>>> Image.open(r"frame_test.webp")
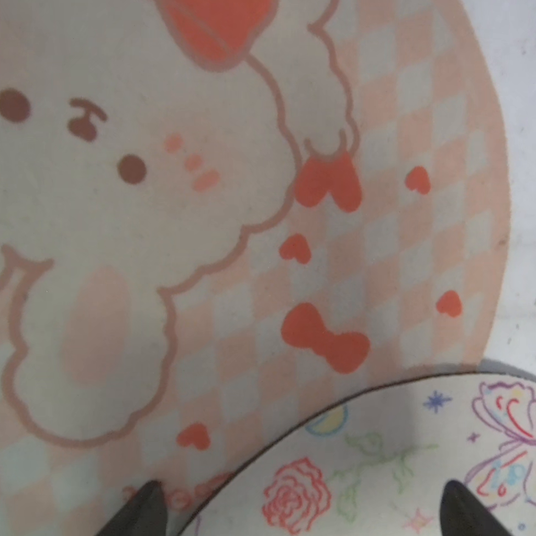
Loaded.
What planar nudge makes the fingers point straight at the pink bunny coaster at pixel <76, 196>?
Left 51mm, up 69mm
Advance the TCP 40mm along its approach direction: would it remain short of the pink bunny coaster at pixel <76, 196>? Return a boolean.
False
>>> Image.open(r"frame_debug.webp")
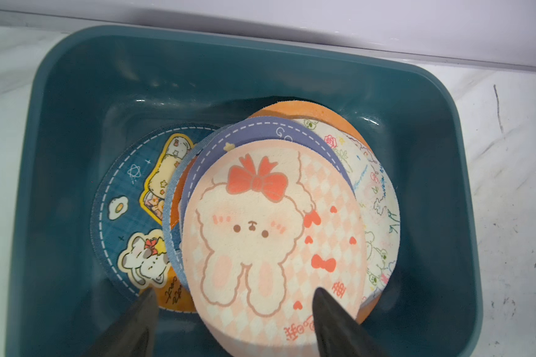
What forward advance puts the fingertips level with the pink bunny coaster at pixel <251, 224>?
84mm
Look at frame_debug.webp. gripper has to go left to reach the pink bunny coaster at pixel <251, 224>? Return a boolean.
False
